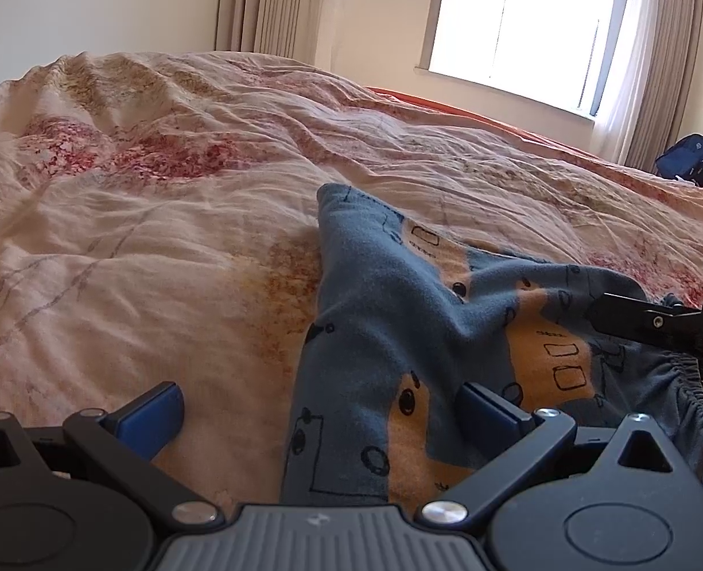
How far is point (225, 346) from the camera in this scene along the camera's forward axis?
164 mm

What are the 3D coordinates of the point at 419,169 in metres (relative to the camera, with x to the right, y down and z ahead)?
(0.065, -0.109, 0.388)

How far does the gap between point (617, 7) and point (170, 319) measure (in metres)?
3.756

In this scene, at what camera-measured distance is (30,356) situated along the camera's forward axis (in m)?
0.134

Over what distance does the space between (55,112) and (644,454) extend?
20.44 inches

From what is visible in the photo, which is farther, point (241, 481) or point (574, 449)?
point (241, 481)

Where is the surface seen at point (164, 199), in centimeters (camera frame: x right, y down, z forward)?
(-13.0, -6.1, 27.3)

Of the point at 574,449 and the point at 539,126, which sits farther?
the point at 539,126

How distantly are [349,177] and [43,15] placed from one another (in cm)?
156.5

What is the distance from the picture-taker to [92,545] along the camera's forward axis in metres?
0.044

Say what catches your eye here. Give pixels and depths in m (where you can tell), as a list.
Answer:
- flowered bedspread [86, 210]: 0.243 m
- blue backpack [691, 159]

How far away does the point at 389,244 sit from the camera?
0.609 ft

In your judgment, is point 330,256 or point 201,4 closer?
point 330,256

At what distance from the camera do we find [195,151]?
1.079 ft

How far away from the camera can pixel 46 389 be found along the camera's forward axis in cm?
12.7

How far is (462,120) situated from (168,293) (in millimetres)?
592

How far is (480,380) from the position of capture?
155mm

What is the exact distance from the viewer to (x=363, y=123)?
503 mm
